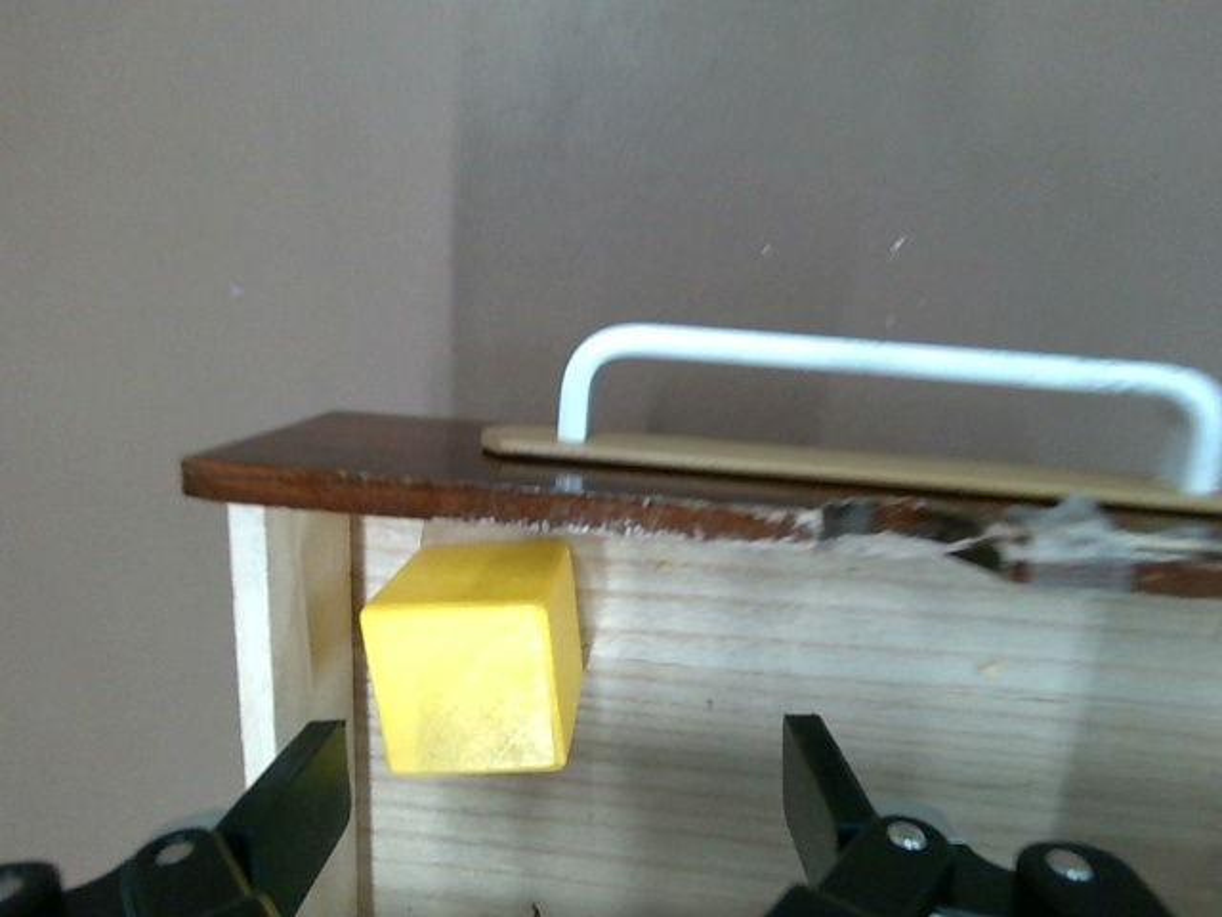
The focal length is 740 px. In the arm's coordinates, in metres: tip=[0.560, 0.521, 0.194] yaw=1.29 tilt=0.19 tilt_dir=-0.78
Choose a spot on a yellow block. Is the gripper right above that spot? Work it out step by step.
Yellow block: pixel (472, 635)
Spot straight below the gripper: (601, 580)
Gap right in the image ~ -0.028 m
Gap up in the image ~ 0.010 m (measured parallel to the ground, though from here the point appears below the landing spot)
Image right, in the arm's axes = (cos(yaw), sin(yaw)) = (cos(1.29), sin(1.29)) = (0.277, 0.961)
Image up, in the arm's axes = (-sin(yaw), cos(yaw)) = (-0.961, 0.277)
Move = gap right * image right + gap up * image up = -0.028 * (0.277, 0.961) + 0.010 * (-0.961, 0.277) = (-0.017, -0.024) m
Target = tip + move = (0.560, 0.521) + (-0.017, -0.024) = (0.543, 0.497) m
Length of the move = sqrt((-0.017)**2 + (-0.024)**2) = 0.029 m
Lined up (within 0.02 m)? 0.029 >= 0.02, so no
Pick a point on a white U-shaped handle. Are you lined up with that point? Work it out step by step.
White U-shaped handle: pixel (1190, 469)
Spot straight below the gripper: (601, 580)
Gap right in the image ~ 0.156 m
Gap up in the image ~ 0.046 m
Image right, in the arm's axes = (cos(yaw), sin(yaw)) = (cos(1.29), sin(1.29)) = (0.277, 0.961)
Image up, in the arm's axes = (-sin(yaw), cos(yaw)) = (-0.961, 0.277)
Move = gap right * image right + gap up * image up = 0.156 * (0.277, 0.961) + 0.046 * (-0.961, 0.277) = (-0.001, 0.163) m
Target = tip + move = (0.560, 0.521) + (-0.001, 0.163) = (0.559, 0.684) m
Length of the move = sqrt((-0.001)**2 + 0.163**2) = 0.163 m
Lined up (within 0.02 m)? 0.163 >= 0.02, so no
